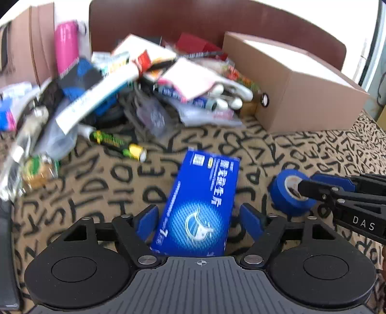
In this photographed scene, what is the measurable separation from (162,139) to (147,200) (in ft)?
0.31

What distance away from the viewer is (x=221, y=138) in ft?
0.83

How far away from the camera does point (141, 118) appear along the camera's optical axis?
21.8 centimetres

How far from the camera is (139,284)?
47mm

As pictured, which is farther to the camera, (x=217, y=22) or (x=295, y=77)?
(x=217, y=22)

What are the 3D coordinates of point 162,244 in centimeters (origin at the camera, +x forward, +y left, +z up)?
(12.9, 2.9, -6.2)

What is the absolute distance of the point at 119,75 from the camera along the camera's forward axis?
0.705ft

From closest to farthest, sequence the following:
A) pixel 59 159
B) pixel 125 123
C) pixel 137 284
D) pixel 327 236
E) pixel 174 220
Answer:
pixel 137 284 → pixel 327 236 → pixel 174 220 → pixel 59 159 → pixel 125 123

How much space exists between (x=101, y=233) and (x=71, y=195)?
0.401 feet

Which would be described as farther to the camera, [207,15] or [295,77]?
[207,15]

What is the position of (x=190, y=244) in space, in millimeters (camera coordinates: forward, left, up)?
(130, 8, -62)

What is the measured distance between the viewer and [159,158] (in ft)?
0.71

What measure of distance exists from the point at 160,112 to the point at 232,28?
0.34 m

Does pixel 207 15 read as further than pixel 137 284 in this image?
Yes

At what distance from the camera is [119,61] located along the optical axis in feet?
0.78

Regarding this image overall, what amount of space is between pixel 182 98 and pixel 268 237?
0.671ft

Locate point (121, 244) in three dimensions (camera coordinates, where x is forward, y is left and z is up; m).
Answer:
(0.072, 0.036, -0.037)

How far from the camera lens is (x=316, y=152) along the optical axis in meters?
0.27

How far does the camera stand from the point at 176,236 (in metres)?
0.13

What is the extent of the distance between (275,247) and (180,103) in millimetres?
219

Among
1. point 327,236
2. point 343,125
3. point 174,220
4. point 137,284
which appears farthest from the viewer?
point 343,125

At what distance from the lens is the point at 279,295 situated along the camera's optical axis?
0.04 meters

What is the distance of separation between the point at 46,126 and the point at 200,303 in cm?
28.4
